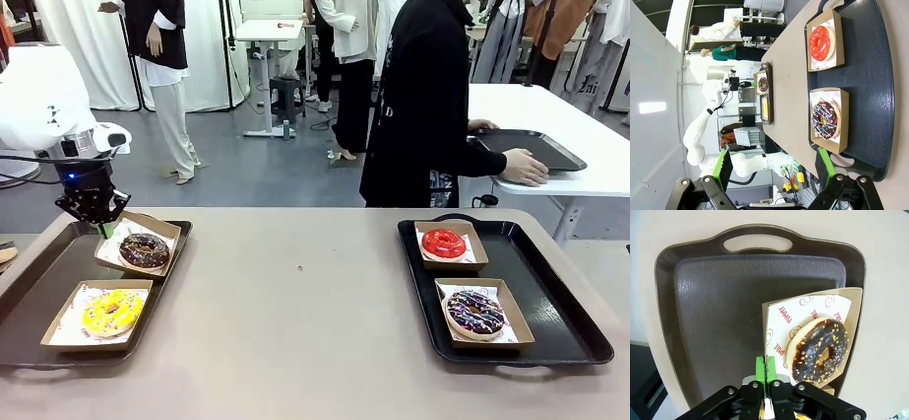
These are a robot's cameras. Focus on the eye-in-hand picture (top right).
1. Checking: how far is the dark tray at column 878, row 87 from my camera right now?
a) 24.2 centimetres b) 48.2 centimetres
a)
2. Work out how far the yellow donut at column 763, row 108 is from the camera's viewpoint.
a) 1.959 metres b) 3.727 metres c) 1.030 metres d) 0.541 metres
c)
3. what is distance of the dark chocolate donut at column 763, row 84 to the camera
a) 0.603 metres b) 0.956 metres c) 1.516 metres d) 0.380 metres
b)
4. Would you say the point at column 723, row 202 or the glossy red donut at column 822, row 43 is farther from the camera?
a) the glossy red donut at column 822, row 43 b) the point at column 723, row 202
a)
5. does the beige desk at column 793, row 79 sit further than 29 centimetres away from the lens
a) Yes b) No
a)
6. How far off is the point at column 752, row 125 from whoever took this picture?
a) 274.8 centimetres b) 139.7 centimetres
a)
